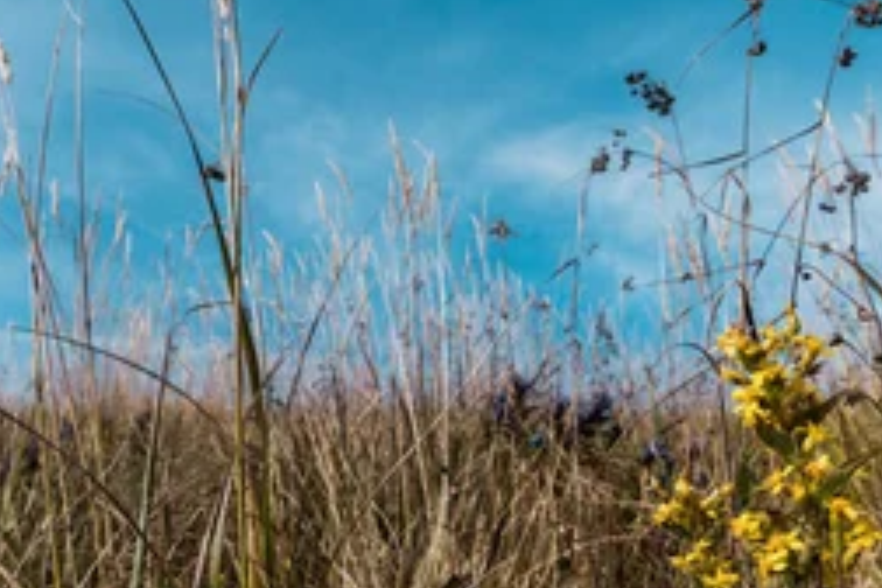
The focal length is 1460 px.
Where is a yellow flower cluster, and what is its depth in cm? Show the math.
Location: (789, 491)
Edge pixels: (761, 579), (792, 313)
Size in pixels = sqrt((792 - 761)**2 + (579 - 313)**2) = 268 px
Physical size ~ 8.4 cm
Distance = focal length * physical size / size in pixels = 1460 * 8.4 / 268 = 45.8 cm
